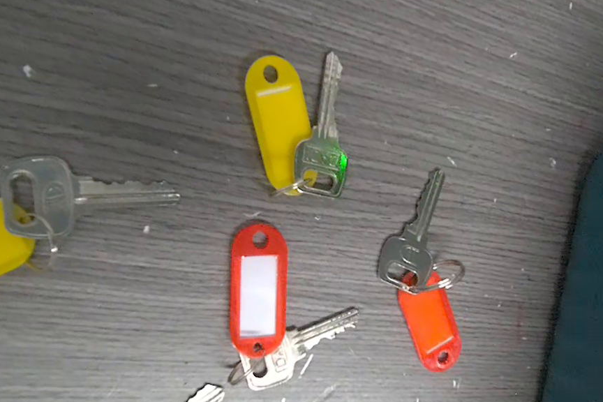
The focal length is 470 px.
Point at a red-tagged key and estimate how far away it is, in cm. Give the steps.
Position in the image: (257, 246)
Edges: (230, 290), (286, 291)
Size in pixels = sqrt((286 - 230)^2 + (291 - 290)^2) = 56 px
True size ≈ 2.2 cm
Depth = focal length * true size / size in pixels = 470 * 2.2 / 56 = 18.5 cm
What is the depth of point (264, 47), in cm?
17.7
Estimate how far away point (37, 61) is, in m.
0.150
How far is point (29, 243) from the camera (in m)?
0.152
